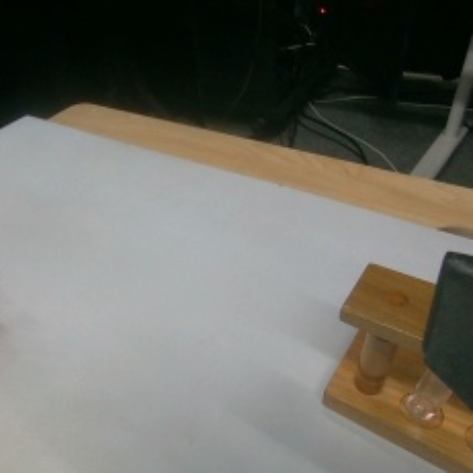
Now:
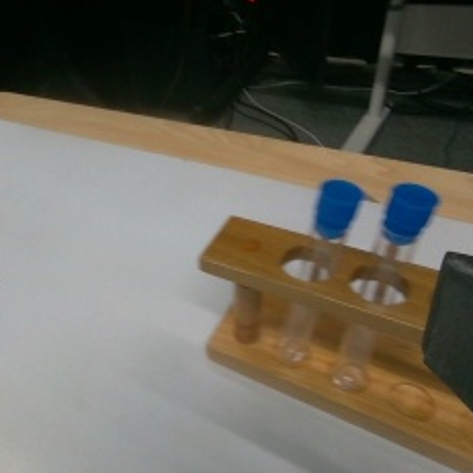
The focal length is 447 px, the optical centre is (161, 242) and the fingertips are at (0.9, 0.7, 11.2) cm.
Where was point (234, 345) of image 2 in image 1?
[356, 394]
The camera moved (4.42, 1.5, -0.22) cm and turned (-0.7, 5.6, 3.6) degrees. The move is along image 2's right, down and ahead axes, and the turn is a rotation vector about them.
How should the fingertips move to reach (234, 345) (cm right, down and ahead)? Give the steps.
Match in image 1: (356, 394)
Lens distortion: small
With the camera's turn undone = (356, 394) rotated by (0.7, -5.6, -3.6) degrees = (314, 372)
Shift in x = 314 − 234 = 80 px
Pixels from centre = 314 − 161 = 153 px
Depth = (focal length × move right − pixels from centre × move ahead) ÷ shift = (447 × 4.42 − 153 × (-0.22)) ÷ 80 = (1975.74 − (-33.66)) ÷ 80 = 2009.4 ÷ 80 = 25.1 cm
Right of the camera = (x − centre x) × depth ÷ focal length = (234 − 161) × 25.1 ÷ 447 = 4.1 cm
Down from the camera = (y − centre y) × depth ÷ focal length = (345 − 242) × 25.1 ÷ 447 = 5.8 cm
Offset = (right, down, depth) − fingertips = (4.1, 5.8, 25.1) − (0.9, 0.7, 11.2) = (3.2, 5.1, 13.9) cm
Between the fingers? no
